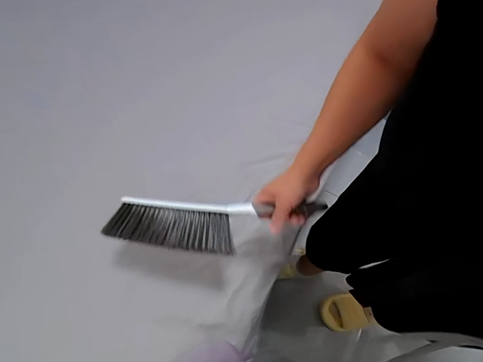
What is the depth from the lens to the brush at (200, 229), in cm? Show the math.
Edge pixels: (120, 205), (325, 209)
True size across the view ≈ 33.5 cm
Size in pixels = sqrt((325 - 120)^2 + (209 - 205)^2) = 205 px
Focal length ≈ 290 px
Depth = focal length * true size / size in pixels = 290 * 33.5 / 205 = 47.4 cm
